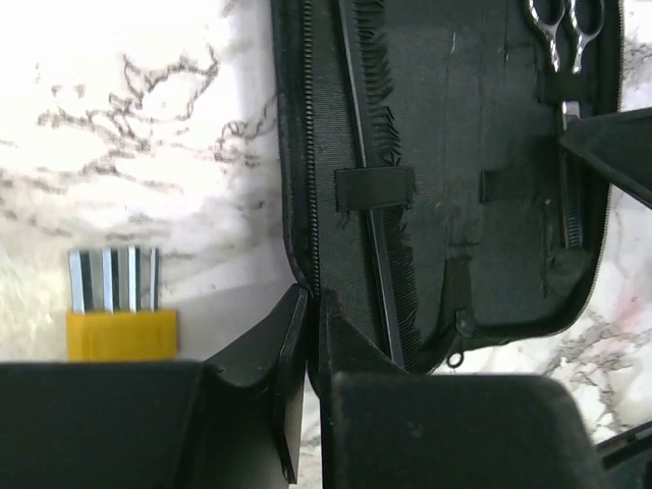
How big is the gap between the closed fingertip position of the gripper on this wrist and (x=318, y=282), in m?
0.010

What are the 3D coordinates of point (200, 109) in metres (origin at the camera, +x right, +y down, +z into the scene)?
(-0.046, -0.050, 0.141)

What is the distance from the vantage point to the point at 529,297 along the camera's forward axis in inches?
8.90

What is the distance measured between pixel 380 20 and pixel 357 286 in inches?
4.42

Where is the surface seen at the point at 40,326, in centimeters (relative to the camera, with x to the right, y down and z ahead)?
(-9.4, 2.5, 12.8)

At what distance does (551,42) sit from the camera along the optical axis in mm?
208

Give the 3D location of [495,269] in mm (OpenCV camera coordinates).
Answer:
(89, 11, 212)

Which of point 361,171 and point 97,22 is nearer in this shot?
point 97,22

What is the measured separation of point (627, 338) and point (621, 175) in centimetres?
18.4

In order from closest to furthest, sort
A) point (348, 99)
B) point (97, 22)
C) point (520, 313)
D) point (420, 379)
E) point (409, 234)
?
1. point (420, 379)
2. point (97, 22)
3. point (348, 99)
4. point (409, 234)
5. point (520, 313)

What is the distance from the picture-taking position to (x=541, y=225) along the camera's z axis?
0.223 metres

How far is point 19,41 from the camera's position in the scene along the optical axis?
4.60 inches

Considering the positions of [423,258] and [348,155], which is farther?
[423,258]

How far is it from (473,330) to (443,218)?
0.062m

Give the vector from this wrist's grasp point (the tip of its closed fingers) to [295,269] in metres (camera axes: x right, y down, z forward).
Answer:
(-0.006, -0.011, 0.008)

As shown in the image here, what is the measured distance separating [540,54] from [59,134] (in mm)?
225

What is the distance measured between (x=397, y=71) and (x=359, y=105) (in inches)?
1.06

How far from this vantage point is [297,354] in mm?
85

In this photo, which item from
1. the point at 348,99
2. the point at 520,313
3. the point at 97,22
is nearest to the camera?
the point at 97,22

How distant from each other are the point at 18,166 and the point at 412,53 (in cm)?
15.5

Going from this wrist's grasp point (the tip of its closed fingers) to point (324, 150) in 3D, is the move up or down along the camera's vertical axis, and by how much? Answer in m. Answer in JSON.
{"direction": "up", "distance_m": 0.058}

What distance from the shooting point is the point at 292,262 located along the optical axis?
0.157m

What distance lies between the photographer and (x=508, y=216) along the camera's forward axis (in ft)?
0.694

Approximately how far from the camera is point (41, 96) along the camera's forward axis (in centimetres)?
12.0

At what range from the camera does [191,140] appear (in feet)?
0.463

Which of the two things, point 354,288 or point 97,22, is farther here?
point 354,288

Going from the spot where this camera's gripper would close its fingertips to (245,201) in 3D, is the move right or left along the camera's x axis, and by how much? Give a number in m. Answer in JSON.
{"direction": "left", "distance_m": 0.026}
